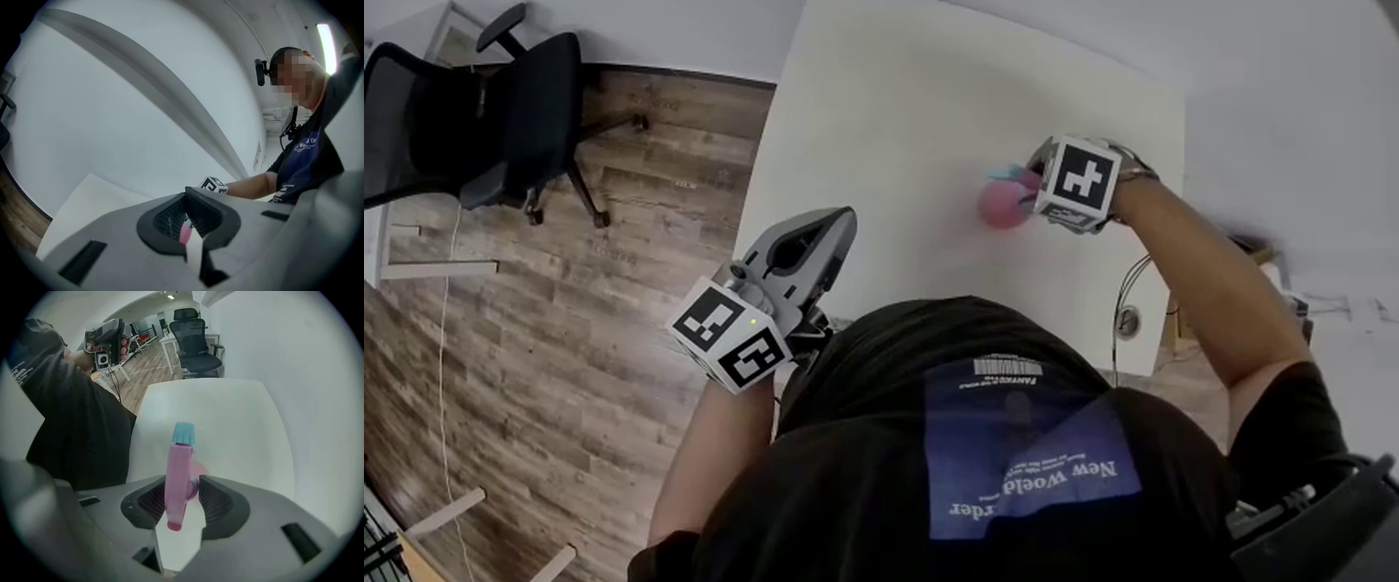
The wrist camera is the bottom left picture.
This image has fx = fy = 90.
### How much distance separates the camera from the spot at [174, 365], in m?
About 1.821 m.

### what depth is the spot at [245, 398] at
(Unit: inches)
About 11.3 in.

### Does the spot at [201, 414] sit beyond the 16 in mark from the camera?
No.

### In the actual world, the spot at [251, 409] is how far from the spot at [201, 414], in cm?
About 19.7 cm.

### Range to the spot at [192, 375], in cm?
About 138.2 cm.

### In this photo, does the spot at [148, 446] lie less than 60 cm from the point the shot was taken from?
Yes.

